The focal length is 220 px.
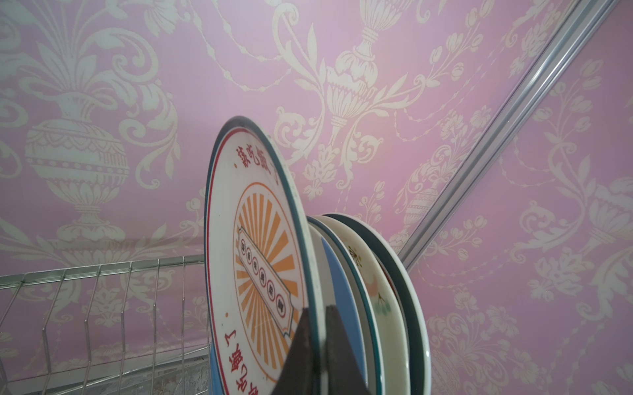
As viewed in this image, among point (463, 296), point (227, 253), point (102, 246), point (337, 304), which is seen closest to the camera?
point (337, 304)

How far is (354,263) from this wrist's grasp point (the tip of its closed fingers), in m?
0.062

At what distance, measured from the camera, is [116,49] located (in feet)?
0.668

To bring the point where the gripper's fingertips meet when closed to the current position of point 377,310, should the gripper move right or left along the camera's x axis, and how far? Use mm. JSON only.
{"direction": "right", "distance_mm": 40}

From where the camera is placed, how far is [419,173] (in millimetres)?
438

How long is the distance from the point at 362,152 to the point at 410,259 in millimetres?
344

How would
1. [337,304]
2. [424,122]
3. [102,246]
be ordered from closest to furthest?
[337,304] → [102,246] → [424,122]

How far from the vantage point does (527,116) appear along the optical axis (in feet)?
1.309

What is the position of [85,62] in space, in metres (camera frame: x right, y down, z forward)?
(-0.211, -0.111, 0.201)

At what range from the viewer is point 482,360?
43.3 cm

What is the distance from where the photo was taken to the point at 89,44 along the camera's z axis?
19.6 cm

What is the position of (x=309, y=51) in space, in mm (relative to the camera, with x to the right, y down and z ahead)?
(-11, -153, 257)

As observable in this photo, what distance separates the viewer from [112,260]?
0.312m

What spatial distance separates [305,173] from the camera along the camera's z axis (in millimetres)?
347

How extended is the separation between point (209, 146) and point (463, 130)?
1.415 feet

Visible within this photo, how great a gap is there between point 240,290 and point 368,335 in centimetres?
10.1

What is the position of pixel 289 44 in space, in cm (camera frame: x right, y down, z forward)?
(-3.2, -15.5, 24.7)

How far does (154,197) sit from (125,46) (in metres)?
0.159

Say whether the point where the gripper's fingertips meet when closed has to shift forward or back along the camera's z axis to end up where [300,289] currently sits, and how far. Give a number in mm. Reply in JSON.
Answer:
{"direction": "forward", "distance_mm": 20}

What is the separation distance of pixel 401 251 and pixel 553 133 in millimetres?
359

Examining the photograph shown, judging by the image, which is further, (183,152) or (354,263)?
(183,152)

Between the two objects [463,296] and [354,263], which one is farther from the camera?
[463,296]

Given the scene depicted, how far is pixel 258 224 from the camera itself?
5.78 inches

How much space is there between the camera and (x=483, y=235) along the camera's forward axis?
45.0 centimetres

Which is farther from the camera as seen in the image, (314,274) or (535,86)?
(535,86)

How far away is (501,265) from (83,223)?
2.167ft

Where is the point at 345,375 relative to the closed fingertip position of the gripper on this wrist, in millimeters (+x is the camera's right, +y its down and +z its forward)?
(8, -4, -34)
